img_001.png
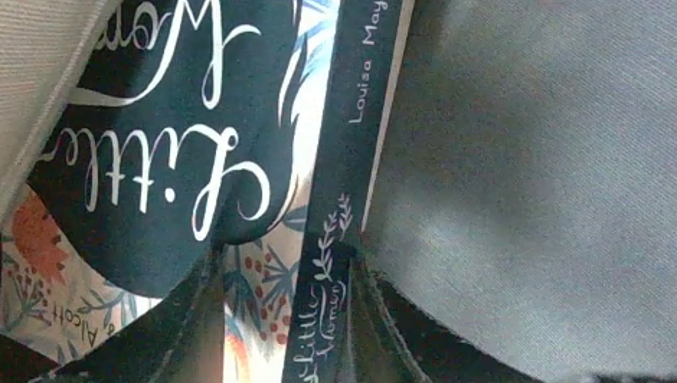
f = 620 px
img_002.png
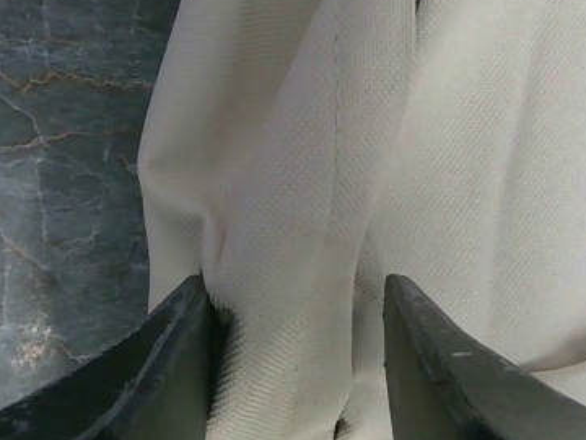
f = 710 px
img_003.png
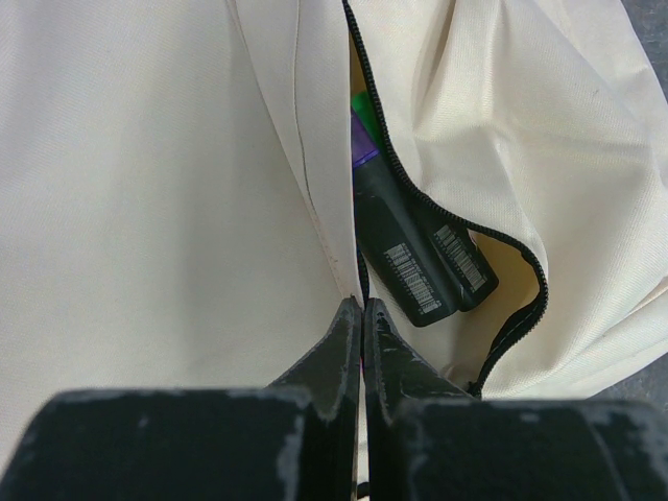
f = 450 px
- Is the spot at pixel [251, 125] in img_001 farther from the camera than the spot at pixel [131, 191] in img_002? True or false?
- False.
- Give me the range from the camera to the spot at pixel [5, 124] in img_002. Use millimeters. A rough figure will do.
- About 167 mm.
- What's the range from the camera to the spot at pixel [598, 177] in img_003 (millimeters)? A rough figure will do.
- About 186 mm.
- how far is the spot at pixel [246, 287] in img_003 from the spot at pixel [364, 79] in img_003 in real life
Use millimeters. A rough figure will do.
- About 102 mm.
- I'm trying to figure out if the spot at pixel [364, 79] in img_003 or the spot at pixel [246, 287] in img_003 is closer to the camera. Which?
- The spot at pixel [364, 79] in img_003.
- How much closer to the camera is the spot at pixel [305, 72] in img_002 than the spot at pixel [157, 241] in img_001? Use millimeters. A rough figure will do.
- 29 mm.
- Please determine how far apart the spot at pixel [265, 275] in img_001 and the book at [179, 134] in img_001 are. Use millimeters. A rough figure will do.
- About 45 mm.
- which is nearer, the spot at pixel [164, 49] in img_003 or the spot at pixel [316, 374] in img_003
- The spot at pixel [316, 374] in img_003.
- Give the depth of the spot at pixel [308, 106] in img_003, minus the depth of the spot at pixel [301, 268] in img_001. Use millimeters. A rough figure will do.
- 20 mm.
